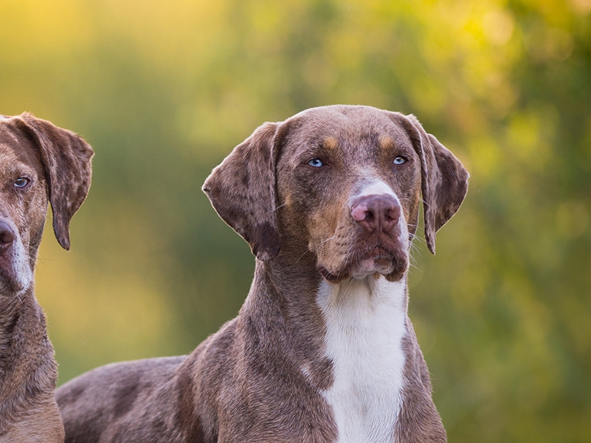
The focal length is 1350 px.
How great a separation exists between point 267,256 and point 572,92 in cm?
823

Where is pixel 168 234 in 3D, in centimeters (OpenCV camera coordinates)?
(-166, 16, 1751)

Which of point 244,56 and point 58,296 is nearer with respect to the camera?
point 244,56

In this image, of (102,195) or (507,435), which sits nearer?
(507,435)

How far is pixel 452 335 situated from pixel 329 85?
9.95 ft

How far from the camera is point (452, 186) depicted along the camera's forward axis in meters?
6.62

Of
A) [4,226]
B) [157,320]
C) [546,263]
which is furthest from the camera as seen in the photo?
[157,320]

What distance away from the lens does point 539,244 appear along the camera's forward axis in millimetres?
13861

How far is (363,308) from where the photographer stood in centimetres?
610

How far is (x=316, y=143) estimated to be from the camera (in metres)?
6.14

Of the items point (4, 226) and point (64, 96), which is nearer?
point (4, 226)

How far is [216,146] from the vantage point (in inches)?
654

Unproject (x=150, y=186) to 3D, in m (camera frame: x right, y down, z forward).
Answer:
(-1.92, -0.47, 17.78)

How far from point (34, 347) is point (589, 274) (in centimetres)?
859

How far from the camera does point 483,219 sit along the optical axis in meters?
14.2

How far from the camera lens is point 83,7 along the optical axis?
2094 centimetres

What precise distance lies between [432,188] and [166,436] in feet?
5.95

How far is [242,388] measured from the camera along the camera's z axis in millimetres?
6117

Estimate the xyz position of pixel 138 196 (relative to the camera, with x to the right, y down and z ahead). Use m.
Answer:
(-2.10, -0.33, 17.88)

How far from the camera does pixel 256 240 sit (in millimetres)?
6219

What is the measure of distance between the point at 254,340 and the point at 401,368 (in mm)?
685

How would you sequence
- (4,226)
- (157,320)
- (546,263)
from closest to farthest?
(4,226) < (546,263) < (157,320)

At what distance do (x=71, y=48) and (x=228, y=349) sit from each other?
14.7 meters
